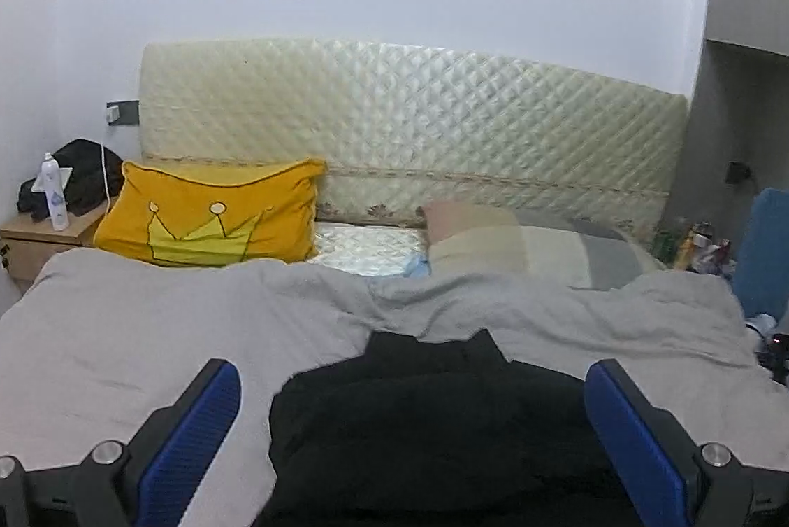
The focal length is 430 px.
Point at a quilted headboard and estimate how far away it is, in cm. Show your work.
Pixel: (409, 124)
Opposite edges: (402, 224), (418, 47)
Size in the image = √((418 − 402)² + (224 − 47)²) = 178 px
Actual size ≈ 51.0 cm
Depth = focal length × actual size / size in the image = 430 × 51.0 / 178 = 123.2 cm
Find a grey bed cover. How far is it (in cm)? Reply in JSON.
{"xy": [137, 334], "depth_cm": 64.8}
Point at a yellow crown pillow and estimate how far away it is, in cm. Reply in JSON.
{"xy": [214, 222], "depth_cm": 98.2}
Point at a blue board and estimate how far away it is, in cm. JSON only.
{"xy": [773, 243], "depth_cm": 92.0}
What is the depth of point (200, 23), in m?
1.060
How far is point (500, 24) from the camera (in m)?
1.118
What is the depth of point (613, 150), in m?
1.198
